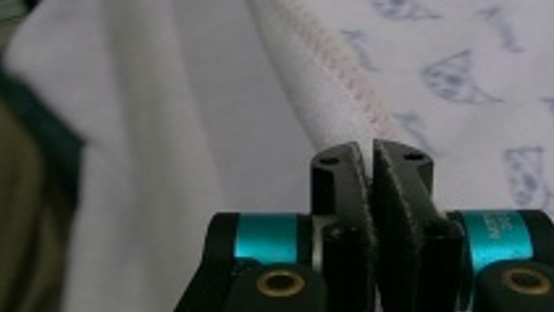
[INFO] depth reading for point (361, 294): 8.2 cm
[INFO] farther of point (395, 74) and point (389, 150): Point (395, 74)
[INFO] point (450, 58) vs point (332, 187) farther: Point (450, 58)
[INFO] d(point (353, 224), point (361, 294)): 1.0 cm
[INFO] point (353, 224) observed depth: 8.3 cm
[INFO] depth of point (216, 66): 24.6 cm
